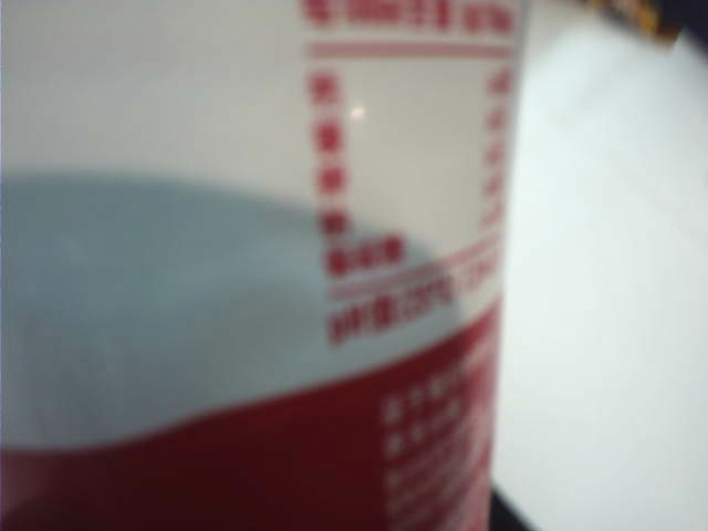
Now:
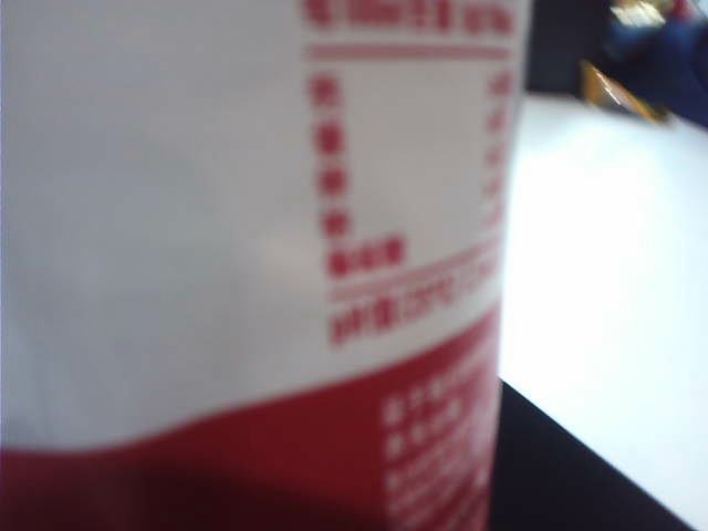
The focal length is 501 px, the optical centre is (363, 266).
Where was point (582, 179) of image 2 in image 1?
[578, 106]
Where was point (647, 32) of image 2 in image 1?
out of view
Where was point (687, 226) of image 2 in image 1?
[676, 183]
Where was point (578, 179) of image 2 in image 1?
[574, 106]
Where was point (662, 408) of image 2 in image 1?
[614, 435]
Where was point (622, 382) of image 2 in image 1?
[581, 403]
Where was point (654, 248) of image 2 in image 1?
[638, 215]
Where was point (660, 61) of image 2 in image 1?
out of view
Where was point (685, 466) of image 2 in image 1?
[625, 504]
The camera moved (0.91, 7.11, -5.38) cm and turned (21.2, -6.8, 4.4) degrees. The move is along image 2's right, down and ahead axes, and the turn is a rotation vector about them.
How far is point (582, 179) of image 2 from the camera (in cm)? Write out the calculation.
Match in image 1: (578, 106)
Lens distortion: small
Without the rotation = (578, 106) rotated by (-21.2, 6.8, -4.4) degrees = (633, 275)
Parallax in y = 275 - 179 = 96 px
Pixels from centre = 275 - 266 = 9 px
Depth = (focal length * move down - pixels from centre * move ahead) / parallax = (501 * 7.11 - 9 * (-5.38)) / 96 = (3562.11 - (-48.42)) / 96 = 3610.53 / 96 = 37.6 cm
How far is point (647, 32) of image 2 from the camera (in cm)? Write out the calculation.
Match in image 1: out of view, so can't triangulate
Depth ≈ 49.6 cm
